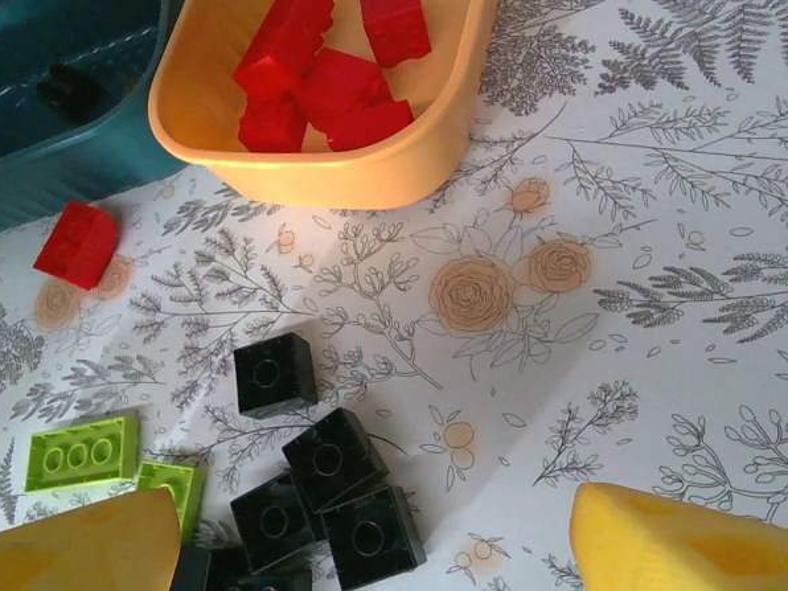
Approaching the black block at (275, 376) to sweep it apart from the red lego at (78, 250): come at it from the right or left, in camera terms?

left

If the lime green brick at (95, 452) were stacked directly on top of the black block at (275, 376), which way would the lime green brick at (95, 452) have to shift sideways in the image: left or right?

right

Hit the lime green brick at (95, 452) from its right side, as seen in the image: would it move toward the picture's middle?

no

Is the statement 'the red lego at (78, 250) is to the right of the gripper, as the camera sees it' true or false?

false

